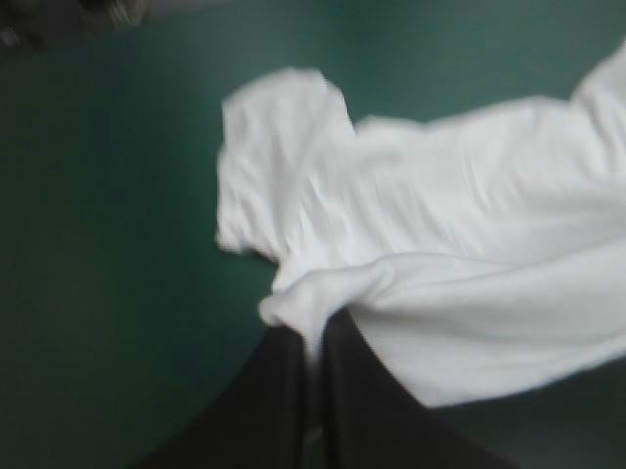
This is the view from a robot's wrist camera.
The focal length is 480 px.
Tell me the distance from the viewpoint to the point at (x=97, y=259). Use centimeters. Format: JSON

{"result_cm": 43.9}

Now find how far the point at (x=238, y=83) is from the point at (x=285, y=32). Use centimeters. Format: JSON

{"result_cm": 8.6}

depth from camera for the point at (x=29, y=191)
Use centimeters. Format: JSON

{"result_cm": 47.8}

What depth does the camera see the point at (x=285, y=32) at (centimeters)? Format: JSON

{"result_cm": 55.0}

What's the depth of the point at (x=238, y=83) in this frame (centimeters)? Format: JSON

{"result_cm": 52.1}

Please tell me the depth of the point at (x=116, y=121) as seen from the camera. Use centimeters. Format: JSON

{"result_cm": 51.2}

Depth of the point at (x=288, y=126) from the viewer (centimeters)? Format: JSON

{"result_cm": 46.6}

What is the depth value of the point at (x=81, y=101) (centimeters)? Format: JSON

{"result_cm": 52.9}

